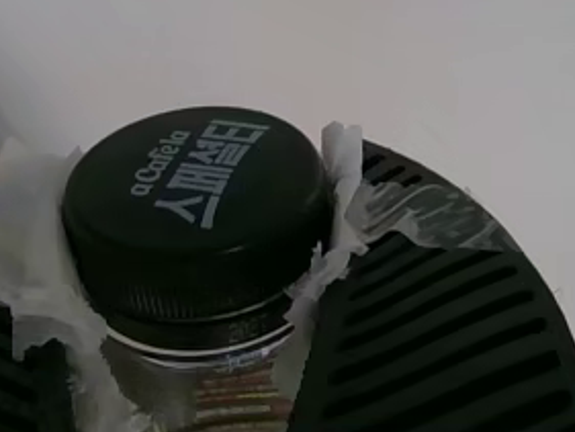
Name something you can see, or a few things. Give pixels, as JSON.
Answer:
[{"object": "black cap", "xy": [199, 218]}]

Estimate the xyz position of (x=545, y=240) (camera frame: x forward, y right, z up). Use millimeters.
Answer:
(726, 231, -21)

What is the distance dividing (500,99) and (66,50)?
0.312 m

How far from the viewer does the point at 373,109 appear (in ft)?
1.946

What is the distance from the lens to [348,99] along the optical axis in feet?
1.923

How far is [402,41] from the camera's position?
0.536 metres

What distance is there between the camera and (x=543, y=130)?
1.964 feet

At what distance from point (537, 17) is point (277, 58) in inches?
6.88

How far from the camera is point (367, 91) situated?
578 mm

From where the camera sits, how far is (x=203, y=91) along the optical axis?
593mm

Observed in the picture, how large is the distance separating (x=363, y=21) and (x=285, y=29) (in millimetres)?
53

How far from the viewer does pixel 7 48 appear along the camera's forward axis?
557 mm

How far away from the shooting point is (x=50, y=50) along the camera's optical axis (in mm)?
558

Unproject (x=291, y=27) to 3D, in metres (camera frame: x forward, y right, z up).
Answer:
(0.531, 0.003, 0.126)
